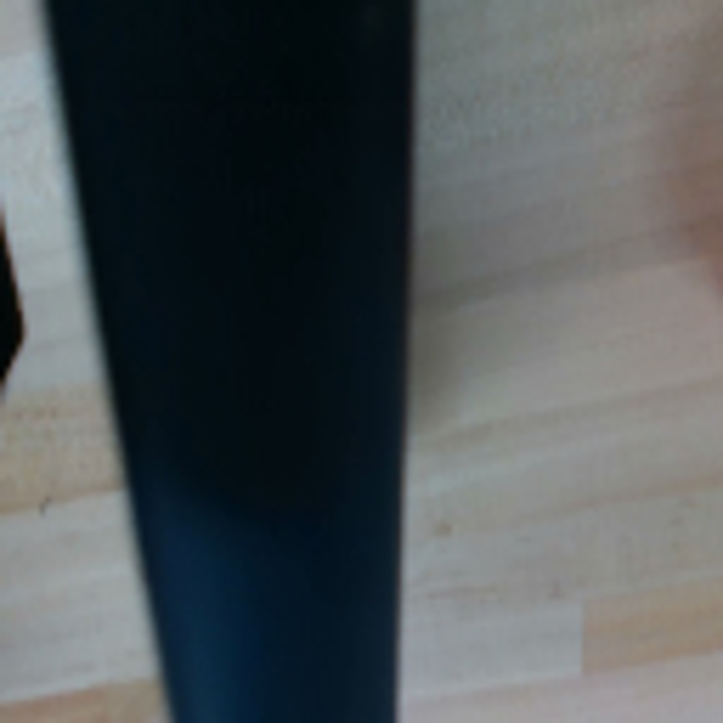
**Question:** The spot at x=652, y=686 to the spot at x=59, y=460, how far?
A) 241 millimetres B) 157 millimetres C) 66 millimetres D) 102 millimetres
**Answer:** A) 241 millimetres

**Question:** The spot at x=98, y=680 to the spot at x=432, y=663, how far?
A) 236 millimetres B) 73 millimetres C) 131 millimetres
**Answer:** C) 131 millimetres

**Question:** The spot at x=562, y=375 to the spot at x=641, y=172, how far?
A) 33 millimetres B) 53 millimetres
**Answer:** B) 53 millimetres

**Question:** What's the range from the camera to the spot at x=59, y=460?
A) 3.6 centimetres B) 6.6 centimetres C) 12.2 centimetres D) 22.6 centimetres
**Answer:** D) 22.6 centimetres

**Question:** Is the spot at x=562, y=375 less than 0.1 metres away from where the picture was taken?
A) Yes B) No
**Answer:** B) No

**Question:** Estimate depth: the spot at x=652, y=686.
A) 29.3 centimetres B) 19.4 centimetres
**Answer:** A) 29.3 centimetres

